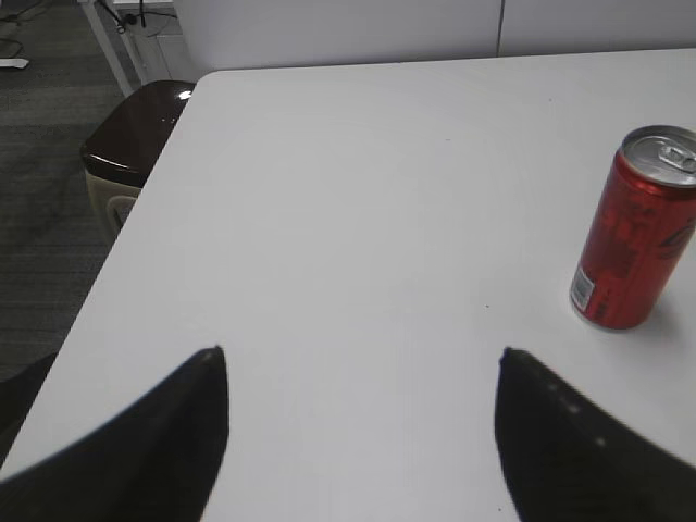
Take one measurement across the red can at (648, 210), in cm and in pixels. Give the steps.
Physical span ≈ 14.1 cm
Endpoints: (609, 328), (677, 126)
Apparent span = sqrt((677 - 609)^2 + (328 - 126)^2) = 213 px
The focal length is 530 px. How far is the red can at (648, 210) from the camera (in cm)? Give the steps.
Depth = focal length * physical span / apparent span = 530 * 14.1 / 213 = 35.1 cm
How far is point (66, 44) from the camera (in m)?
2.189
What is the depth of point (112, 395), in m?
0.374
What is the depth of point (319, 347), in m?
0.389
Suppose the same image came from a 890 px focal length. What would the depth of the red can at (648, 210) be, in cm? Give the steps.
Depth = focal length * physical span / apparent span = 890 * 14.1 / 213 = 58.9 cm
